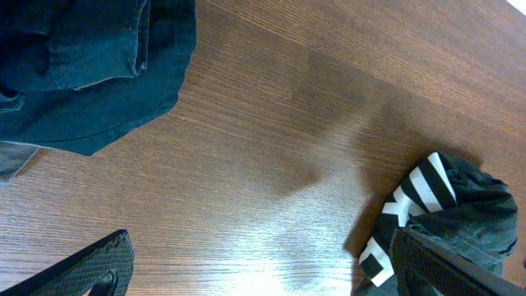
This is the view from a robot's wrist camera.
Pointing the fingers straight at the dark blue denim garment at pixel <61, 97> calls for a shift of 111 millimetres to the left and 33 millimetres up.
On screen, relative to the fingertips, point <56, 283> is lower.
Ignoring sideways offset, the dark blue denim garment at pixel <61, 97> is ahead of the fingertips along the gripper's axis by 72 millimetres.
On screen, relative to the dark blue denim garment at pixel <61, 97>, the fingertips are lower.
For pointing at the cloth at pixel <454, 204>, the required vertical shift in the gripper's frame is down.
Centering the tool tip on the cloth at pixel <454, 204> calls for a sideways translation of 216 millimetres to the right.
